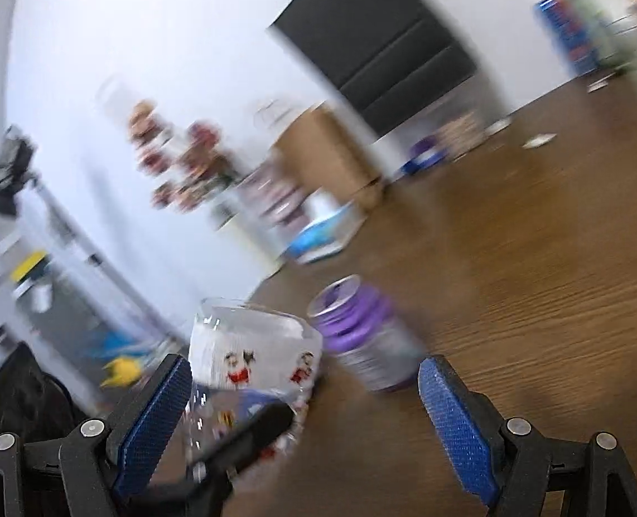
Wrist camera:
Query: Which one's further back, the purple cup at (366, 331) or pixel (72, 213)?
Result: Of the purple cup at (366, 331) and pixel (72, 213), the one sitting further away is pixel (72, 213).
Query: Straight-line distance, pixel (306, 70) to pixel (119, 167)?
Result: The vector from pixel (306, 70) to pixel (119, 167) has a length of 92.0 cm.
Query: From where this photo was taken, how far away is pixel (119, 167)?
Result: Pixel (119, 167) appears at a camera distance of 118.4 cm.
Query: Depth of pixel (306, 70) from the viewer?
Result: The range from the camera to pixel (306, 70) is 69.7 cm.
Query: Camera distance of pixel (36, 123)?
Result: The range from the camera to pixel (36, 123) is 123.0 cm.
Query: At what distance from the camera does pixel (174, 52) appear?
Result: The range from the camera to pixel (174, 52) is 76.7 cm.
